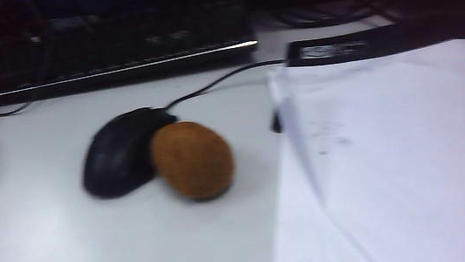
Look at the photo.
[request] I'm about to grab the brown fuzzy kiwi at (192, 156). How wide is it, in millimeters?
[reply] Somewhere near 71 millimeters.
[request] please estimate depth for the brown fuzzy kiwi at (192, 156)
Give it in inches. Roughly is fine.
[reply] Approximately 11 inches.
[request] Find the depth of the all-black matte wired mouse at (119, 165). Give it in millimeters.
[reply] I'd estimate 331 millimeters.
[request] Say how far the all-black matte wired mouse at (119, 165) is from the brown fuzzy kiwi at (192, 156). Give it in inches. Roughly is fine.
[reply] Around 3 inches, point to point.
